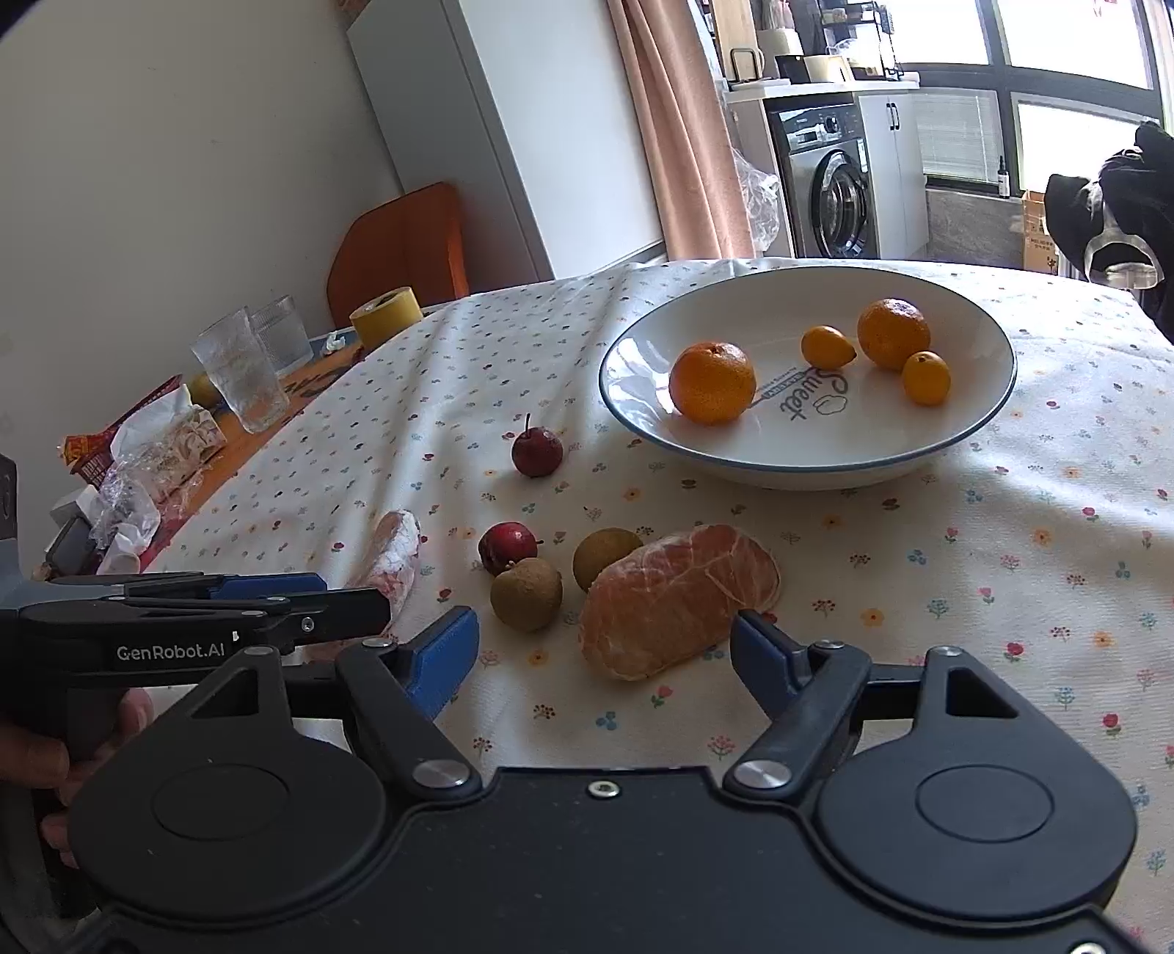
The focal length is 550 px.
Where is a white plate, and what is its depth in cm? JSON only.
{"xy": [813, 428], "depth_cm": 24.2}
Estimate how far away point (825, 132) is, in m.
1.41
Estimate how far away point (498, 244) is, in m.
1.06
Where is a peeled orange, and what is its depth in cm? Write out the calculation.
Pixel: (711, 379)
Endpoints: (669, 383), (756, 383)
Size in the image = 756 - 669 = 87 px
Actual size ≈ 4.1 cm
Depth = focal length · actual size / size in the image = 550 · 4.1 / 87 = 25.9 cm
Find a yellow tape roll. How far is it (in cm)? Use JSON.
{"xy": [381, 319], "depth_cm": 55.0}
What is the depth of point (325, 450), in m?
0.39
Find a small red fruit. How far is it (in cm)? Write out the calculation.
Pixel: (507, 544)
Endpoints: (480, 557), (531, 533)
Size in the image = √((531 - 480)² + (557 - 533)²) = 56 px
Actual size ≈ 2.4 cm
Depth = focal length · actual size / size in the image = 550 · 2.4 / 56 = 23.6 cm
